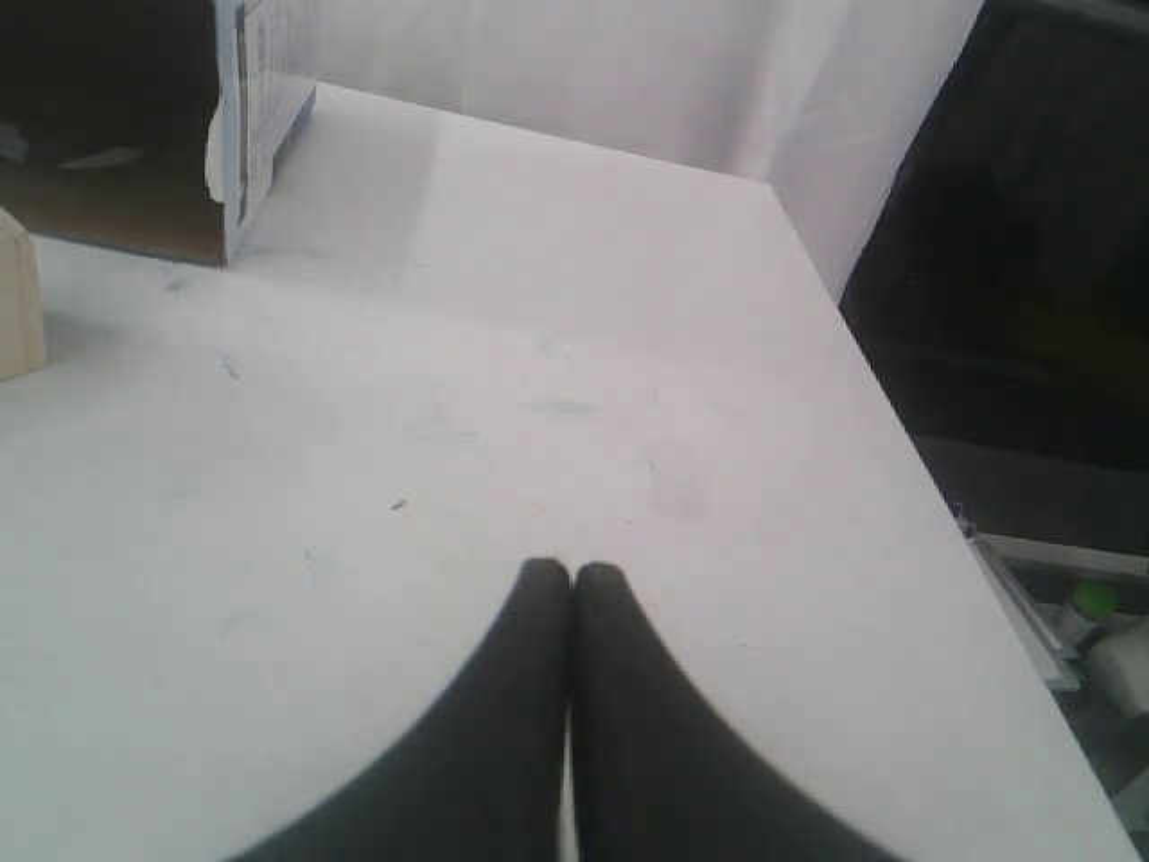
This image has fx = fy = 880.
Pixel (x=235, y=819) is 0 mm above the table.
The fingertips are 160 mm off the table.
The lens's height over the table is 254 mm.
